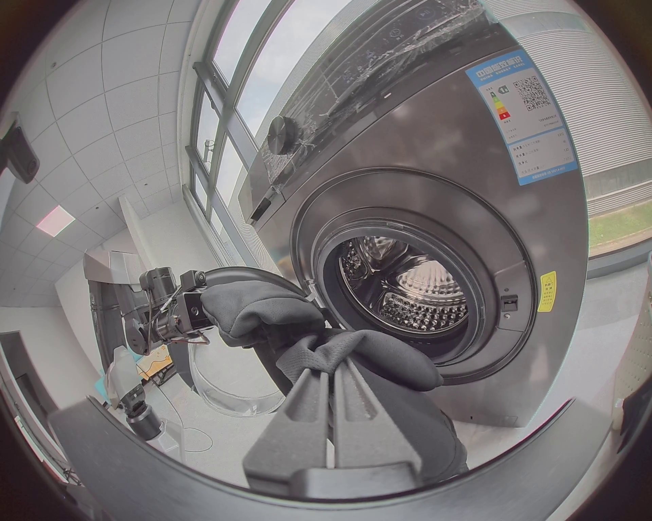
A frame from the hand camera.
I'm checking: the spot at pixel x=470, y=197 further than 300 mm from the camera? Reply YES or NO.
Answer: NO
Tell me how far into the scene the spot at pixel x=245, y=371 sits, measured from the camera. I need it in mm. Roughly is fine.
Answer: 383 mm
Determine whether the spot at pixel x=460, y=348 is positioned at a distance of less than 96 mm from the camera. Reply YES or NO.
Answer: NO
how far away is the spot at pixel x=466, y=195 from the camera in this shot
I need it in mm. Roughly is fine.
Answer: 137 mm
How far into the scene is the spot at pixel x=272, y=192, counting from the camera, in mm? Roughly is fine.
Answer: 316 mm
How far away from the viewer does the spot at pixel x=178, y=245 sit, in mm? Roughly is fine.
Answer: 2902 mm
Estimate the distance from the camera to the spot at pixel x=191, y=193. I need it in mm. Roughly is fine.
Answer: 3143 mm
